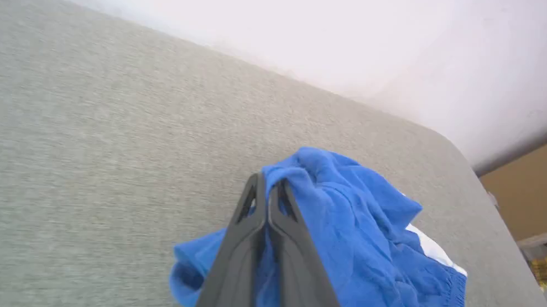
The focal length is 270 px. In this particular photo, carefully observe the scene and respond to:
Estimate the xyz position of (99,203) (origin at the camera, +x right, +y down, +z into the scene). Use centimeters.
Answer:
(-11.7, 3.4, 18.3)

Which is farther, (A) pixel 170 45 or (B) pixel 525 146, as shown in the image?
(B) pixel 525 146

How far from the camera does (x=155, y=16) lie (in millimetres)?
433

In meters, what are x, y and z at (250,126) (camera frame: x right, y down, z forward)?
(-0.026, -0.029, 0.303)

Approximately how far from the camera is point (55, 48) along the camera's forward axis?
0.24m

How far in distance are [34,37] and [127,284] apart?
234 millimetres

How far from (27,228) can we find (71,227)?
2.2 cm

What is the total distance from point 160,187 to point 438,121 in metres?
0.79

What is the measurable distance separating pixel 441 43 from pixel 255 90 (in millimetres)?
429

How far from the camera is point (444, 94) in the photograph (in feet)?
2.18

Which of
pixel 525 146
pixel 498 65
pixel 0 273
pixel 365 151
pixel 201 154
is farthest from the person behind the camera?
pixel 525 146

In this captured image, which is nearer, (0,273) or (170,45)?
(0,273)

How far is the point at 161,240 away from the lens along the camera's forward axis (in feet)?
0.62

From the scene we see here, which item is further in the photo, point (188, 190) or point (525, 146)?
point (525, 146)

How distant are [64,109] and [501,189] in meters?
1.21

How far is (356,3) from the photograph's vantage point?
0.45m

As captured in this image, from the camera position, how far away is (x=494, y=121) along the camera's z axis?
2.593 ft

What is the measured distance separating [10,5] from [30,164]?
191 mm

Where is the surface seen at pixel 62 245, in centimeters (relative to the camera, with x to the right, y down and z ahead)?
(-12.6, 5.5, 16.2)

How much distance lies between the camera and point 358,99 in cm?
65.0

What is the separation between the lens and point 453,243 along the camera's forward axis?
0.39m

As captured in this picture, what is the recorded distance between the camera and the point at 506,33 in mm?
527

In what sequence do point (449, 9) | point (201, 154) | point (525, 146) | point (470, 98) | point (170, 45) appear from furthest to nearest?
point (525, 146) > point (470, 98) > point (449, 9) > point (170, 45) > point (201, 154)
